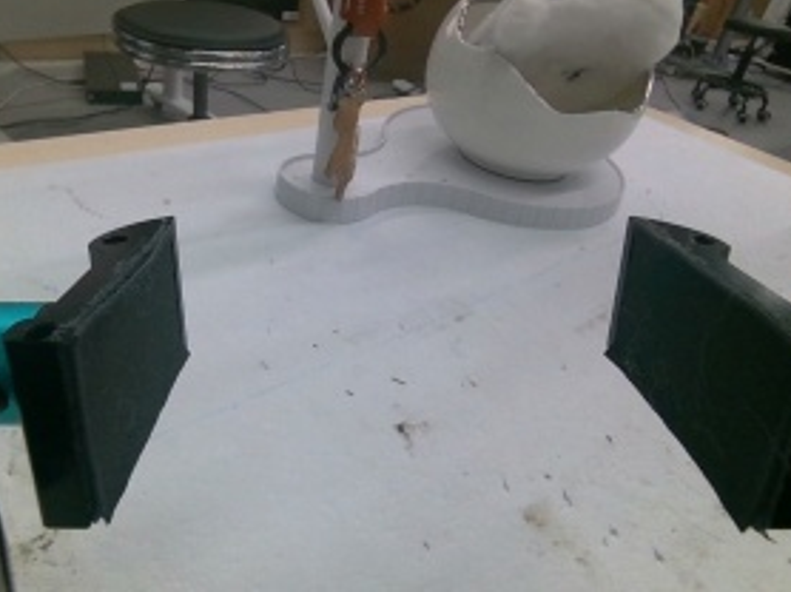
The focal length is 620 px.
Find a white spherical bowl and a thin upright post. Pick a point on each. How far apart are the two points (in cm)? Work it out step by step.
White spherical bowl: at (539, 92), depth ≈ 36.1 cm
Thin upright post: at (325, 132), depth ≈ 33.0 cm
Gap across the image ≈ 12.7 cm
Depth gap = 36.1 - 33.0 = 3.1 cm
Total distance = sqrt(gap across the image^2 + depth gap^2) = sqrt(12.7^2 + 3.1^2) = 13.1 cm
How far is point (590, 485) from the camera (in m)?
0.211
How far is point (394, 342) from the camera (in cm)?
25.8
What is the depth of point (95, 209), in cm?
31.0
